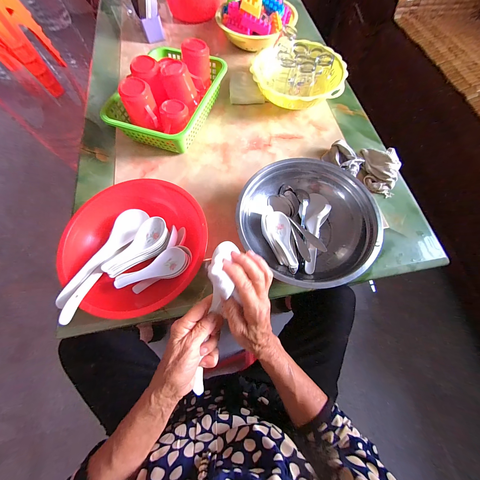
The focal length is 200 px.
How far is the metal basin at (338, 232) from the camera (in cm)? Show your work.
Edges: (235, 223), (383, 223)
True size ≈ 29.4 cm
Apparent size = 383 - 235 = 148 px
Distance = focal length * true size / apparent size = 200 * 29.4 / 148 = 39.7 cm
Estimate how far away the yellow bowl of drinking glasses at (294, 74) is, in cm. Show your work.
Edges: (250, 72), (348, 72)
True size ≈ 25.9 cm
Apparent size = 348 - 250 = 98 px
Distance = focal length * true size / apparent size = 200 * 25.9 / 98 = 52.9 cm
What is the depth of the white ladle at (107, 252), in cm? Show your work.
Edges: (143, 211), (58, 324)
True size ≈ 25.1 cm
Apparent size = sqrt((143 - 58)^2 + (324 - 211)^2) = 141 px
Distance = focal length * true size / apparent size = 200 * 25.1 / 141 = 35.6 cm
